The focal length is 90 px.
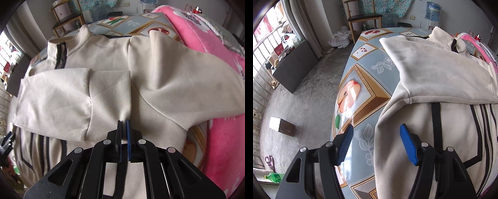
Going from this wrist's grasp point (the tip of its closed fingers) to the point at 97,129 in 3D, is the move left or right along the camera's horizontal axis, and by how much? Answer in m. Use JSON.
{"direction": "left", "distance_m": 0.036}

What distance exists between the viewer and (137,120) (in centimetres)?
12.0

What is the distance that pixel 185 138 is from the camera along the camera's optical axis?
0.337ft

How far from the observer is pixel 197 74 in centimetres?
12.8

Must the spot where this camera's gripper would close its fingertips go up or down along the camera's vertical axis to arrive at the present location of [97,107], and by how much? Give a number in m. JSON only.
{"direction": "up", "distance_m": 0.027}

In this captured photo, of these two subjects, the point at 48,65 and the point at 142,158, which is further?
the point at 48,65

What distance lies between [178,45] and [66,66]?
9.28 inches

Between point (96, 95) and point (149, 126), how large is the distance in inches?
3.10

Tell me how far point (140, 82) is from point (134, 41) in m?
0.104

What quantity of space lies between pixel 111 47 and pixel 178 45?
0.139 meters

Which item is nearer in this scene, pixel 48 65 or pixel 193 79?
pixel 193 79

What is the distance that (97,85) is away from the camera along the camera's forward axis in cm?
12.2

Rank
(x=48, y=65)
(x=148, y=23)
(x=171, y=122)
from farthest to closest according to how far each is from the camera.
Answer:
1. (x=148, y=23)
2. (x=48, y=65)
3. (x=171, y=122)

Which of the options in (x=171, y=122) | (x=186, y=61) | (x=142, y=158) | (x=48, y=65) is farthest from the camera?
(x=48, y=65)

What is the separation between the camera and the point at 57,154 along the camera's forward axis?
111mm

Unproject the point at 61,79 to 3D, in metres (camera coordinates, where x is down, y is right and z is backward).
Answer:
(-0.035, -0.107, -0.129)

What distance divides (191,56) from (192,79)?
0.195 ft

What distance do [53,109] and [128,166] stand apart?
0.468 feet

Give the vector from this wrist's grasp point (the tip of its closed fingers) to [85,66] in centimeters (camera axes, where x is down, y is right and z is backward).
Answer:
(-10.1, -7.6, -3.0)

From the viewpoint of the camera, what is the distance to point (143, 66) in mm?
142

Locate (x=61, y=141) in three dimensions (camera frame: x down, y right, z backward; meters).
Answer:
(0.067, -0.105, -0.119)

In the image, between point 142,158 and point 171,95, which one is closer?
point 142,158

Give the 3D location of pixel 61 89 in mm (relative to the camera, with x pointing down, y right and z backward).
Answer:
(-18, -104, -129)

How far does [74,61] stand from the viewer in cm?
16.6

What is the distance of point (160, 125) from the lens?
114mm

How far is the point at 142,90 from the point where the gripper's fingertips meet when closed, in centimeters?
5.6

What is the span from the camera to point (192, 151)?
103 mm
